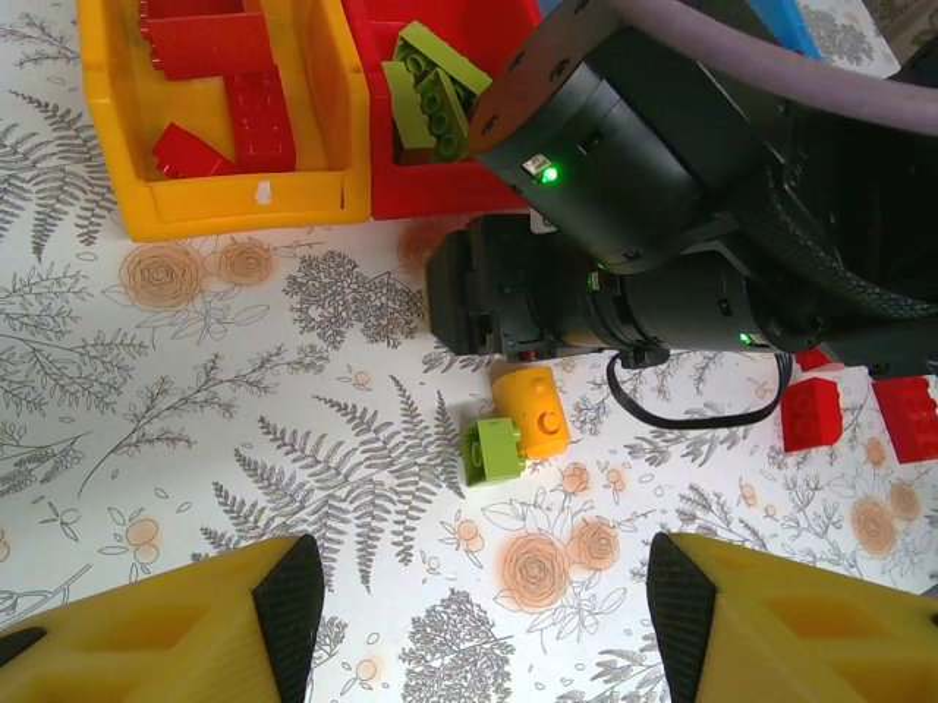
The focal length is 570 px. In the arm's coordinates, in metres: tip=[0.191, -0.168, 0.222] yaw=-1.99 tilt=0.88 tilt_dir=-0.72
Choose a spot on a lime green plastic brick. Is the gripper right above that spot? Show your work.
Lime green plastic brick: at (494, 450)
Going straight down, the gripper lands at: (338, 574)
Gap right in the image ≈ 0.070 m
Gap up in the image ≈ 0.059 m
Image right, in the arm's axes = (cos(yaw), sin(yaw)) = (cos(-1.99), sin(-1.99)) = (-0.407, -0.913)
Image up, in the arm's axes = (-sin(yaw), cos(yaw)) = (0.913, -0.407)
Move = gap right × image right + gap up × image up = 0.070 × (-0.407, -0.913) + 0.059 × (0.913, -0.407) = (0.025, -0.088) m
Target = tip + move = (0.191, -0.168) + (0.025, -0.088) = (0.216, -0.256) m
Length of the move = √(0.025² + (-0.088)²) = 0.091 m
Lined up (within 0.02 m)? 0.091 ≥ 0.02, so no
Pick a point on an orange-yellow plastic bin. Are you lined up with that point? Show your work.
Orange-yellow plastic bin: at (219, 198)
Going straight down, the gripper lands at: (338, 574)
Gap right in the image ≈ -0.076 m
Gap up in the image ≈ 0.172 m
Image right, in the arm's axes = (cos(yaw), sin(yaw)) = (cos(-1.99), sin(-1.99)) = (-0.407, -0.913)
Image up, in the arm's axes = (-sin(yaw), cos(yaw)) = (0.913, -0.407)
Move = gap right × image right + gap up × image up = -0.076 × (-0.407, -0.913) + 0.172 × (0.913, -0.407) = (0.188, -0.001) m
Target = tip + move = (0.191, -0.168) + (0.188, -0.001) = (0.379, -0.169) m
Length of the move = √(0.188² + (-0.001)²) = 0.188 m
Lined up (within 0.02 m)? 0.188 ≥ 0.02, so no
